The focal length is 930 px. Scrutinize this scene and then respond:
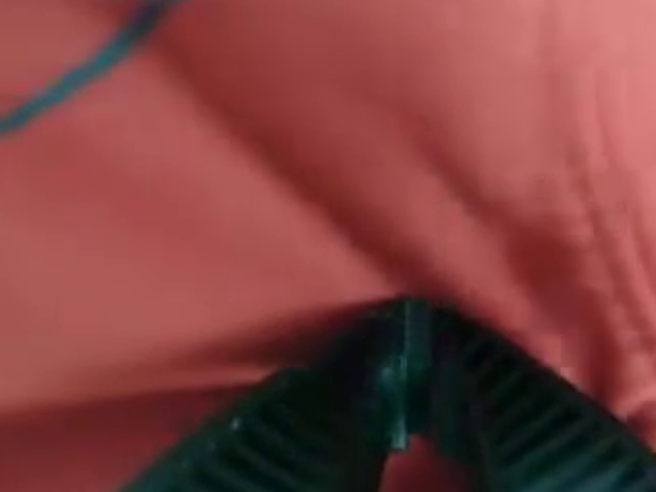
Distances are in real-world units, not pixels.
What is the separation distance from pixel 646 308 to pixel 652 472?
0.096ft

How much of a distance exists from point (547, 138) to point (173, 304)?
51 millimetres

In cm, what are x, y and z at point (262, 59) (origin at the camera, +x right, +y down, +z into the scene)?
(-0.8, -2.2, 11.4)

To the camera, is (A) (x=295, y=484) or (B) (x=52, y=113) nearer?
(A) (x=295, y=484)

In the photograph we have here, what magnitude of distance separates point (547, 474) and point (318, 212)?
0.149 ft

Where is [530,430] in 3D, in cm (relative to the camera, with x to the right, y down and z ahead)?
(2.2, 2.0, 9.9)

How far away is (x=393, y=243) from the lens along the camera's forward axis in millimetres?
121

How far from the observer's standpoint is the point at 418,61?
111 millimetres

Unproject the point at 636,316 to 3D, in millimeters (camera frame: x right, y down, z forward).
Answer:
(39, 9, 116)

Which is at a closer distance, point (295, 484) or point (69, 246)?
point (295, 484)

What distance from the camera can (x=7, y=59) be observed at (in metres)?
0.117

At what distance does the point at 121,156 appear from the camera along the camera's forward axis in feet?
0.392

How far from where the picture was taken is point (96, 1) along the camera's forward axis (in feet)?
0.378

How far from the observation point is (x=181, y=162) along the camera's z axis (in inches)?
4.71

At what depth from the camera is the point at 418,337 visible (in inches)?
4.79

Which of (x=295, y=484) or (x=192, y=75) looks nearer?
(x=295, y=484)

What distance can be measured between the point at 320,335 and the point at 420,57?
39 mm

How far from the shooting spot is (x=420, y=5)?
10.9 centimetres

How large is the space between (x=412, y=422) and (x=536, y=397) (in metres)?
0.022

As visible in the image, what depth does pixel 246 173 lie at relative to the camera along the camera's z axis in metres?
0.120

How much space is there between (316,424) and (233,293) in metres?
0.025
